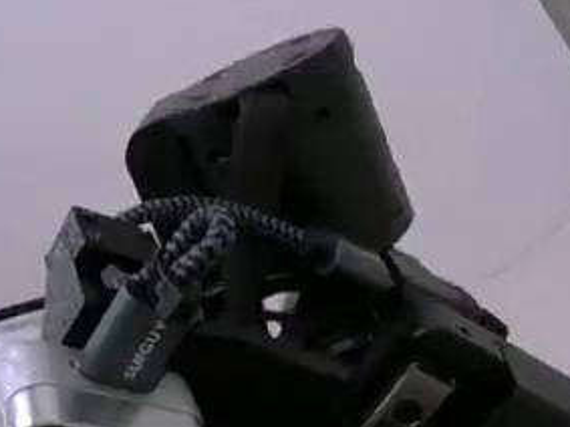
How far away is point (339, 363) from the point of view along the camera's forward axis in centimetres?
17.3

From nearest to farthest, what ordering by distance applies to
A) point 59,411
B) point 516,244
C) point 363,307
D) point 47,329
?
point 59,411, point 47,329, point 363,307, point 516,244

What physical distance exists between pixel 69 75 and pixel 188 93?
56.4 cm

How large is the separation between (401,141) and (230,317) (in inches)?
26.52

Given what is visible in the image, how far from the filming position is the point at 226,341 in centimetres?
16.1

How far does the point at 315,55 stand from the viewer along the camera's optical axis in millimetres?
209

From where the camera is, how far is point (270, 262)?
0.20 m

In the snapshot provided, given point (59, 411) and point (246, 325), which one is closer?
point (59, 411)

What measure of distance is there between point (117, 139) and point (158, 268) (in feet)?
2.16

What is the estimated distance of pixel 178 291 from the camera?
137mm

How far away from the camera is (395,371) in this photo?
15.7 centimetres

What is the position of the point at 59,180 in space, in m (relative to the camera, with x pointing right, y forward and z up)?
(-0.225, 0.777, 0.033)

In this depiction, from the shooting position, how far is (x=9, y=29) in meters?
0.74

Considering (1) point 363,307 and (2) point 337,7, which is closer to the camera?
(1) point 363,307

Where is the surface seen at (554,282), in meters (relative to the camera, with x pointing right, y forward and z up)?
(0.263, 0.790, -0.069)

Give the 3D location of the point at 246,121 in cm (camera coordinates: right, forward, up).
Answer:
(-1.0, 20.4, 2.3)

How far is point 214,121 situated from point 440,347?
89 millimetres

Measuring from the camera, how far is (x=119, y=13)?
2.482 ft

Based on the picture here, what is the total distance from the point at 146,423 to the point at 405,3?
71.8cm

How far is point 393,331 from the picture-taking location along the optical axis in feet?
0.52

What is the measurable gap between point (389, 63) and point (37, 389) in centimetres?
71.4

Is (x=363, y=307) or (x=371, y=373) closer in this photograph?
(x=371, y=373)

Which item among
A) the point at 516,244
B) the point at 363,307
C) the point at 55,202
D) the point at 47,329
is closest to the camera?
the point at 47,329
